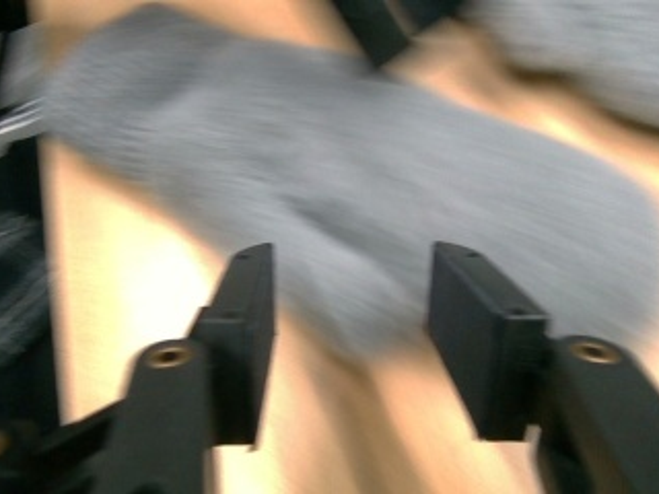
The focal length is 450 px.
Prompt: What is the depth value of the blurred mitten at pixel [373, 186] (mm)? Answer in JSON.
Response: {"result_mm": 167}

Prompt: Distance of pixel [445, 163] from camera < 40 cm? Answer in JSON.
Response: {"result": true}

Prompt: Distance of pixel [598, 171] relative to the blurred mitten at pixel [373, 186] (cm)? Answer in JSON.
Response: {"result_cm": 8.4}

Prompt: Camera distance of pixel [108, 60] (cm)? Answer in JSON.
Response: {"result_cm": 20.0}

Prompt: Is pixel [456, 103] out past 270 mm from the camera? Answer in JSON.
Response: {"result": false}

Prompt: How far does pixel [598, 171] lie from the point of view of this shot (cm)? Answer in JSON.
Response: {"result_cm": 16.9}

